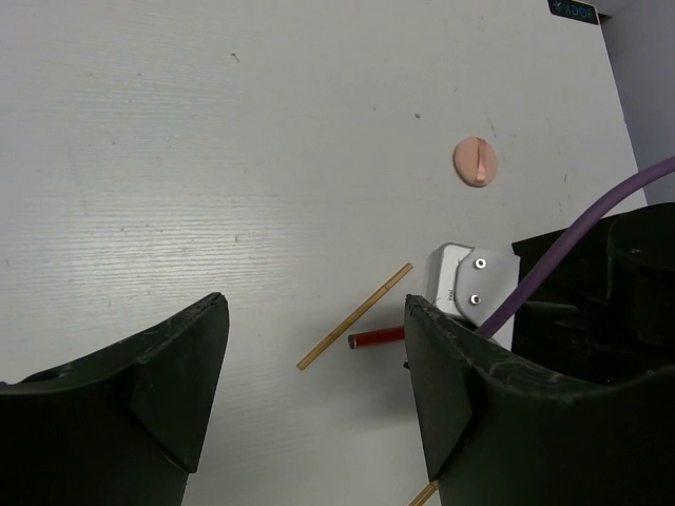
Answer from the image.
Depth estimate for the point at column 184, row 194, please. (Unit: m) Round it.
That's 0.35 metres.
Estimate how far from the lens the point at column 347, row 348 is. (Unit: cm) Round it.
38 centimetres.
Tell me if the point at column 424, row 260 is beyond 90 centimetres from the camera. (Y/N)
N.
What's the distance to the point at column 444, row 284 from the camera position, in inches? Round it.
The point at column 444, row 284 sits about 8 inches away.
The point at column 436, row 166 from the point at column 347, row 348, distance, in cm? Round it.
Around 23 centimetres, point to point.
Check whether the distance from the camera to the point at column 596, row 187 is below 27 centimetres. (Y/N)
N.
